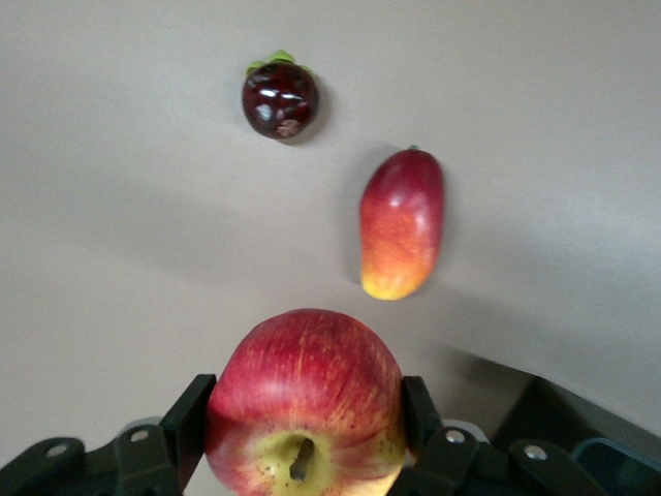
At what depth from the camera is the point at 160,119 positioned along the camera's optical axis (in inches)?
14.17

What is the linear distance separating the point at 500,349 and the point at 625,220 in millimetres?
149

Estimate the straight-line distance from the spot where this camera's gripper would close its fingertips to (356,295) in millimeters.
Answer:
206

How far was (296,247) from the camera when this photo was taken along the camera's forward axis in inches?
14.38

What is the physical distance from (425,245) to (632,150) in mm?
187

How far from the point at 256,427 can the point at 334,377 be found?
0.090 feet

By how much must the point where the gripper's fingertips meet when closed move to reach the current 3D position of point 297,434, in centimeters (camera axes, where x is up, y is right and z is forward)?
(0.6, -0.1, -4.0)

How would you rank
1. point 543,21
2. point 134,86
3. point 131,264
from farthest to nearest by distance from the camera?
point 131,264
point 134,86
point 543,21

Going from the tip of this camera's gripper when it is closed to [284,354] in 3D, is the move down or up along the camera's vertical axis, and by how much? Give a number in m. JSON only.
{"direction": "up", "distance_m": 0.031}

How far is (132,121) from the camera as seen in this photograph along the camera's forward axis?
36.3cm

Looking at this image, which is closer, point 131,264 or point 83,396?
point 131,264

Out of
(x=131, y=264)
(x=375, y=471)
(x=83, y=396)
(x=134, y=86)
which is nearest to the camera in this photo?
(x=375, y=471)

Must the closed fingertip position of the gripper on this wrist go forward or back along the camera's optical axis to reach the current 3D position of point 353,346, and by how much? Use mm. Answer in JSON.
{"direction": "back", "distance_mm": 37}

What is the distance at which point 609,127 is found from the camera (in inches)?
12.46

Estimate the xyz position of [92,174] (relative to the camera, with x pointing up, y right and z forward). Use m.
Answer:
(0.074, -0.229, 0.376)

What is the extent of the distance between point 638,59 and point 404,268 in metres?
0.242

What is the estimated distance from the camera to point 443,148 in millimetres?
335

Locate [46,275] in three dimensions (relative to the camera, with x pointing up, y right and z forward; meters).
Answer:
(-0.023, -0.291, 0.402)

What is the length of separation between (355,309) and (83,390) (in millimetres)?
307

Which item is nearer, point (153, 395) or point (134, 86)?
point (134, 86)

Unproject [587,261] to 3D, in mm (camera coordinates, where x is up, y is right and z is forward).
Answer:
(-8, 215, 337)

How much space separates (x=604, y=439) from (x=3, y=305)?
55.1 cm

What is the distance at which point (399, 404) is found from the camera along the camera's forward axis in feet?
0.432

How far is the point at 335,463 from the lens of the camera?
120mm

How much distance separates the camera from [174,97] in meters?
0.355

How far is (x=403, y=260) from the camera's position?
0.305 m
